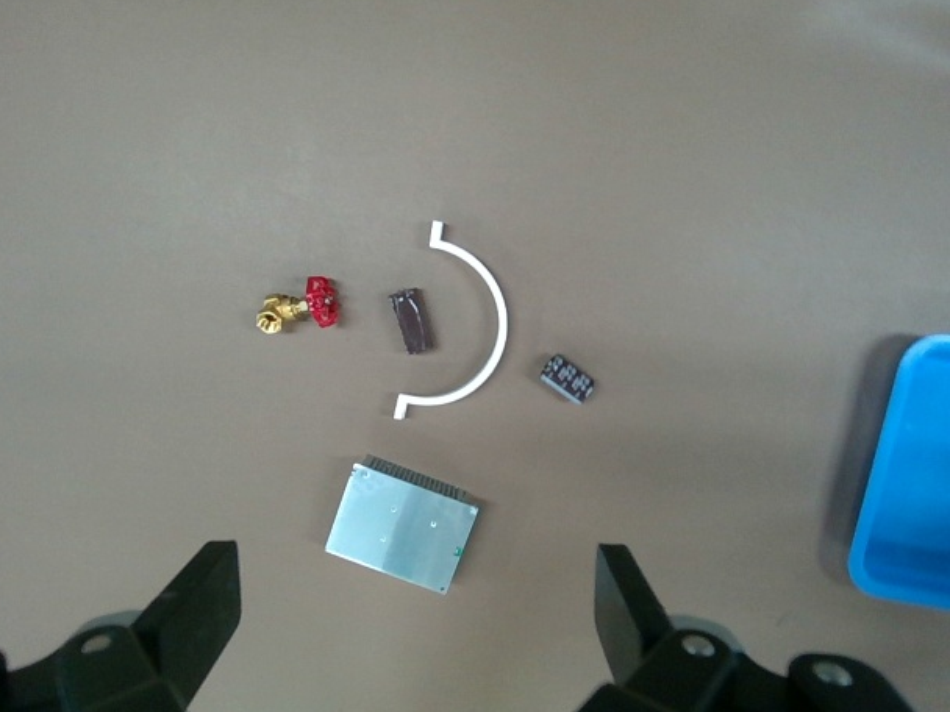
How much must you move, and which ways, to put your fingers on the red-handled brass valve at 319,303? No need to be exact. Write numbers in words.

left one hundred eighteen millimetres, up sixty-eight millimetres, forward four hundred fifteen millimetres

